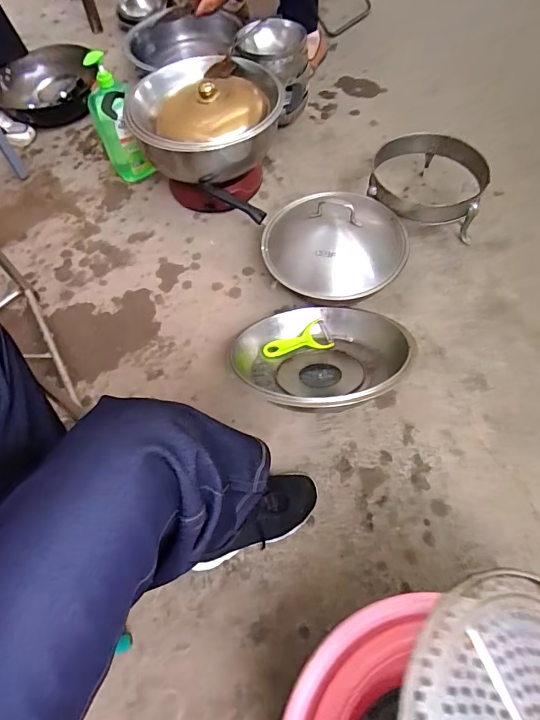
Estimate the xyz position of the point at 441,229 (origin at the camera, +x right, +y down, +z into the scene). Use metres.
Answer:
(0.416, -0.317, 1.051)

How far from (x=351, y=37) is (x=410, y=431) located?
5.046ft

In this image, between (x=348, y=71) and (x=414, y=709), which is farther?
(x=348, y=71)

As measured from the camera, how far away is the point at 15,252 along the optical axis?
3.678ft

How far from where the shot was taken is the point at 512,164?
120.1 cm

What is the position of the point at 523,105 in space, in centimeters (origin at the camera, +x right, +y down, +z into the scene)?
(75.1, -75.3, 128.2)

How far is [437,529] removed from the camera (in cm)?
71.8

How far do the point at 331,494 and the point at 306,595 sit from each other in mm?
162

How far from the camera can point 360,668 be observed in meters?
0.53

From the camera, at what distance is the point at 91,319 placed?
99.3 cm

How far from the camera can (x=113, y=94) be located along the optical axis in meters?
1.04

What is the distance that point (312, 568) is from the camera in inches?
27.50

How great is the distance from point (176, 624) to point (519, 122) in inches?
60.18

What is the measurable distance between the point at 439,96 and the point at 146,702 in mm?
1599

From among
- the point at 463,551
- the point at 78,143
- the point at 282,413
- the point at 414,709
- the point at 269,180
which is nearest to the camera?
the point at 414,709

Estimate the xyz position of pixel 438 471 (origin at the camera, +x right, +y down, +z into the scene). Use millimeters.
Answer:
(298, 198, 768)

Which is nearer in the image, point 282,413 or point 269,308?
point 282,413

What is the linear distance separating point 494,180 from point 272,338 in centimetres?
76.8

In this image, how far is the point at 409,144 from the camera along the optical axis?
105.6 centimetres

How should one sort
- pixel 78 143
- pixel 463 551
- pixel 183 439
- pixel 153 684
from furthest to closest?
pixel 78 143, pixel 463 551, pixel 153 684, pixel 183 439

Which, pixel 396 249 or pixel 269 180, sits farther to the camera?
pixel 269 180

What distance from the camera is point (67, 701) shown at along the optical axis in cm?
27.7

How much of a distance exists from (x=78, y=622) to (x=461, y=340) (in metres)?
0.85
